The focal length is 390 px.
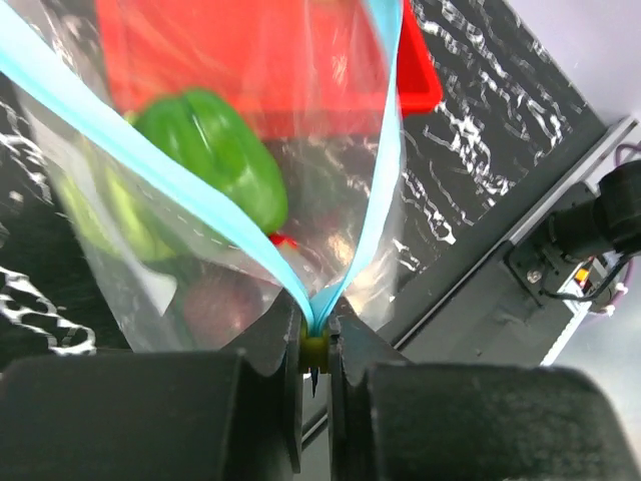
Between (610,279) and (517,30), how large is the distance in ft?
1.317

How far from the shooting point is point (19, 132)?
314 millimetres

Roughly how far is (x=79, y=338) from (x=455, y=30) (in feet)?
1.886

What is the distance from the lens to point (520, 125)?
52.6 centimetres

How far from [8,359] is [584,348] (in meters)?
0.555

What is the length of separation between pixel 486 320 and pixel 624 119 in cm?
47.0

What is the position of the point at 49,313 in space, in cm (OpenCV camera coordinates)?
(-20.1, 5.1, 28.5)

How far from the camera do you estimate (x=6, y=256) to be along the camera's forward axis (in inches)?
11.27

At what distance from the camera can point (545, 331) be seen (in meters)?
0.432

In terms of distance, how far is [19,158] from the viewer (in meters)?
0.308

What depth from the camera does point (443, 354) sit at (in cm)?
38.3

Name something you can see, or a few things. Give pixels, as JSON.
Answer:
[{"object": "zipper", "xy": [190, 186]}]

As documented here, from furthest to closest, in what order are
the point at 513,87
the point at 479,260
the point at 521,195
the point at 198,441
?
the point at 513,87, the point at 521,195, the point at 479,260, the point at 198,441

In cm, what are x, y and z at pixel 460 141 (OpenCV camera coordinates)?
(17.0, -12.6, 47.8)

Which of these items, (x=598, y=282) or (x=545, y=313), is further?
(x=598, y=282)

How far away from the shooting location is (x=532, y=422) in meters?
0.032

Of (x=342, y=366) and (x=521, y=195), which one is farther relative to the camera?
(x=521, y=195)

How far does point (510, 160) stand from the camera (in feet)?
1.638
